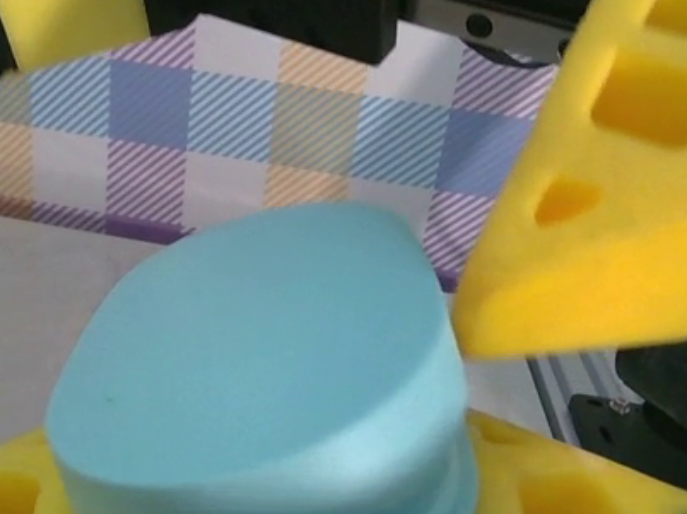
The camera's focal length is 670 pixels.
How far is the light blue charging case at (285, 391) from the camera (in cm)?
6.1
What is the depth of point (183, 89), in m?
0.70
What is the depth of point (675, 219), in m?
0.06
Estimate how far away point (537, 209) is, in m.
0.07
